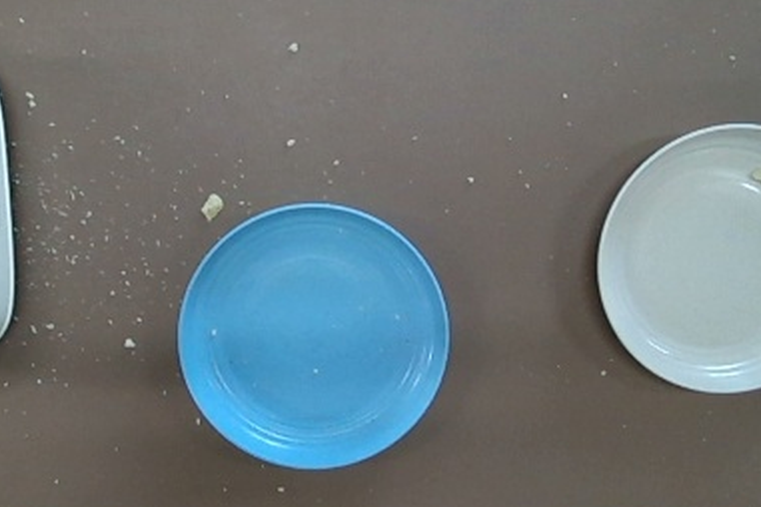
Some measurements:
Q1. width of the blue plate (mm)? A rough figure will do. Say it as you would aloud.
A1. One hundred ninety-seven millimetres

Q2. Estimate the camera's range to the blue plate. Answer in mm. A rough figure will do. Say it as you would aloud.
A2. Five hundred eighty-four millimetres

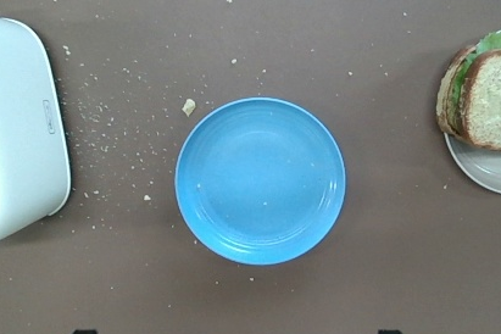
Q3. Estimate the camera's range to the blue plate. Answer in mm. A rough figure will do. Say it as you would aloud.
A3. Five hundred sixty-four millimetres

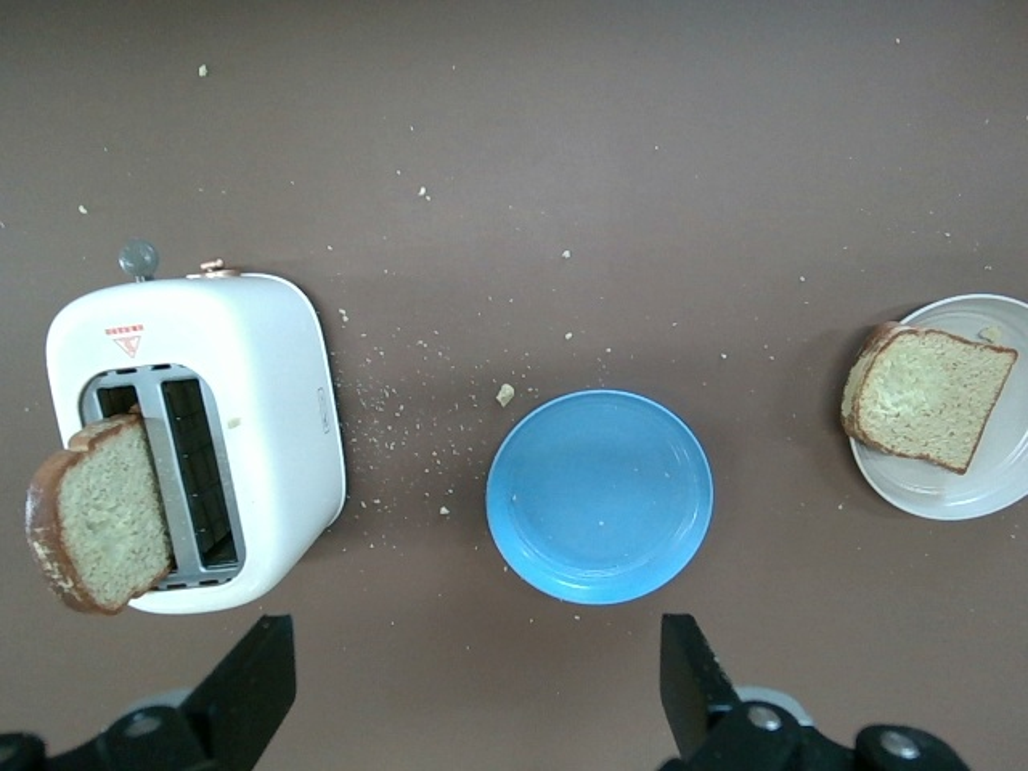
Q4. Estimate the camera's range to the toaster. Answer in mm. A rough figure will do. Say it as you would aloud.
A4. Three hundred eighty-one millimetres

